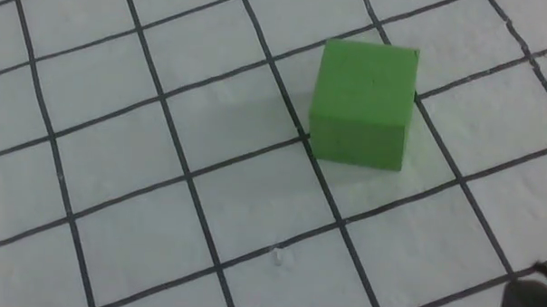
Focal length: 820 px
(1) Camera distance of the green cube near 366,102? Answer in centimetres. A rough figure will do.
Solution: Its depth is about 28 cm.
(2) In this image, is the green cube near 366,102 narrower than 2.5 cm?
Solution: no
